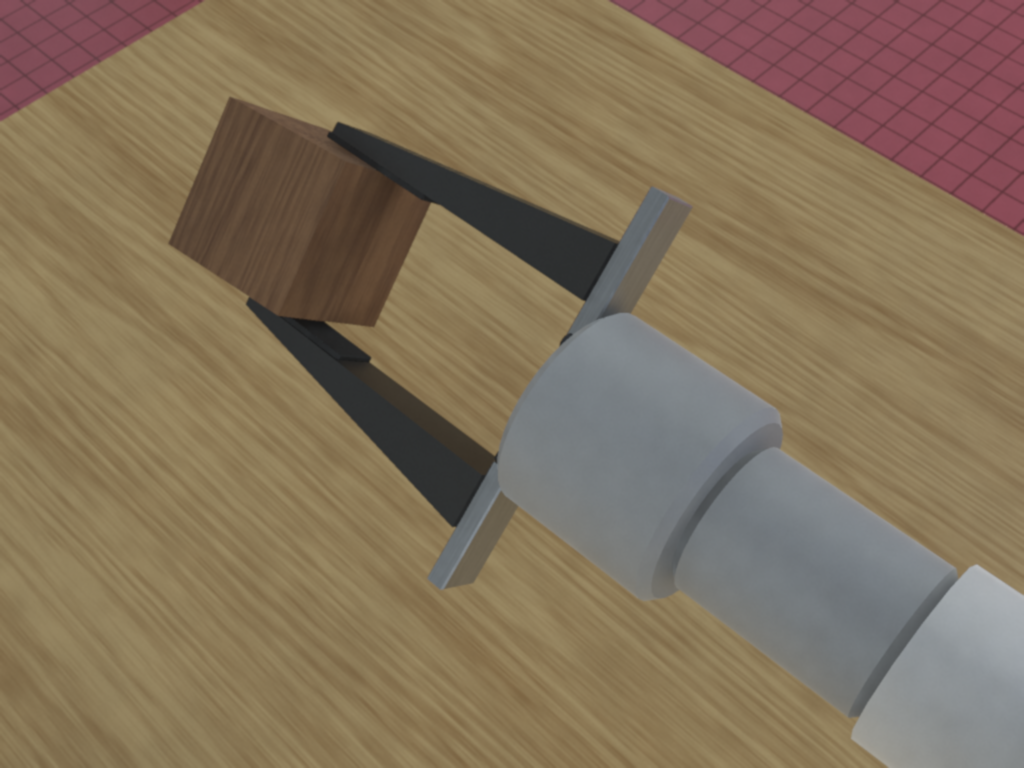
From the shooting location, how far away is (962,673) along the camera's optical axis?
0.897ft

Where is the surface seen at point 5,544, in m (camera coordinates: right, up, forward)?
(-0.168, -0.053, 0.434)

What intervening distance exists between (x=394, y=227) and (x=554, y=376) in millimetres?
94

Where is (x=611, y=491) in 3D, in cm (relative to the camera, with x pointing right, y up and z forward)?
(2.3, -2.5, 30.7)

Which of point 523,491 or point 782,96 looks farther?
point 782,96

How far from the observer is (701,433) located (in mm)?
303

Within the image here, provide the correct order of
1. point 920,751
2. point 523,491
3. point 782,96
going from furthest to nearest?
point 782,96, point 523,491, point 920,751

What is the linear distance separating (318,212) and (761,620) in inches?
6.30

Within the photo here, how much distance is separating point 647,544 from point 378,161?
0.136 meters

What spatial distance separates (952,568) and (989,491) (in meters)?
0.147

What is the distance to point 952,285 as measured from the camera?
0.484 m

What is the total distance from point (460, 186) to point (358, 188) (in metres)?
0.031

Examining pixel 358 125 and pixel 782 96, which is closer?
pixel 358 125

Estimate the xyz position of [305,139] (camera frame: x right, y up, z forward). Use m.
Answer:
(-0.057, 0.067, 0.360)

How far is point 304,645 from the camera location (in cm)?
40.8

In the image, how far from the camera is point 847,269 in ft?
1.610

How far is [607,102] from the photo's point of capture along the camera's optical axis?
55.0cm

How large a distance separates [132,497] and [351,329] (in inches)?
3.90

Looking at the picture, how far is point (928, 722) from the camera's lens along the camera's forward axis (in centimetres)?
27.6

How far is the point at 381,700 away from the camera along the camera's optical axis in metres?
0.396

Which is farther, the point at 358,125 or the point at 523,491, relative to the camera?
the point at 358,125

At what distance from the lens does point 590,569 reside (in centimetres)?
42.0

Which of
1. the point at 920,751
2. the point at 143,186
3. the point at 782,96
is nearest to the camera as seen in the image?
the point at 920,751
